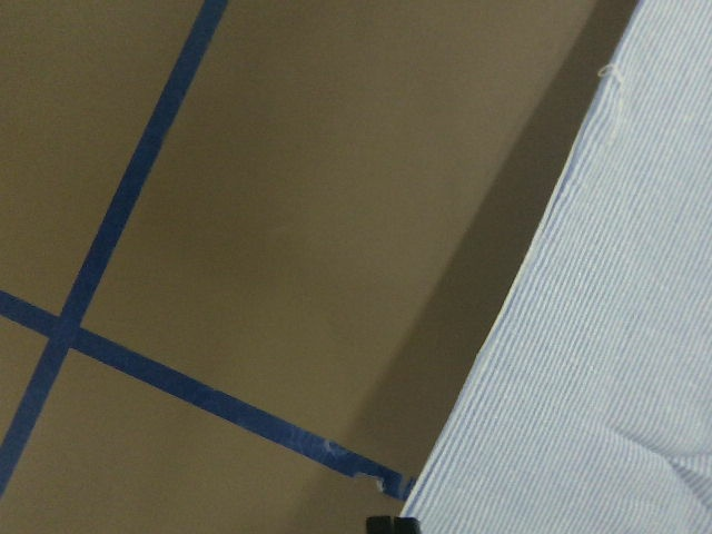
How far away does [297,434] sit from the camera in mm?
214

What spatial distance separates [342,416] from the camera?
214 millimetres

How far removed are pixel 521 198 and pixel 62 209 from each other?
19.5 cm

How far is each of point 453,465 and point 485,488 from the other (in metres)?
0.01

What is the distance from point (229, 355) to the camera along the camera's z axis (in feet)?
0.71

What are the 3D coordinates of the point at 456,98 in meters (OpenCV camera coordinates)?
(0.042, -0.072, 0.217)

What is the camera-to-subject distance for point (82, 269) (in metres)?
0.22

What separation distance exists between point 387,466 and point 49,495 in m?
0.14

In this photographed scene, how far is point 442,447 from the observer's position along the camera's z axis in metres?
0.21

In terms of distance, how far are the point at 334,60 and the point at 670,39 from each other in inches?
5.50

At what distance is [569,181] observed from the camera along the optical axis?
0.698 feet

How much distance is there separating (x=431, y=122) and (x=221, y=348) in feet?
0.42

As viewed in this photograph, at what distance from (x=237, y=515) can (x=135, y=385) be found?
6.9 cm

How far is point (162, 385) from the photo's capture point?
0.22m

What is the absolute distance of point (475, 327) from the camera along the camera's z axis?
212 mm

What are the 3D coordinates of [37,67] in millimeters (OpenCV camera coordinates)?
(-140, -89, 226)

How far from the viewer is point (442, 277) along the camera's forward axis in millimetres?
214

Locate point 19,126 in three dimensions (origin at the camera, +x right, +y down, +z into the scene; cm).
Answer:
(-14.7, -6.3, 22.5)
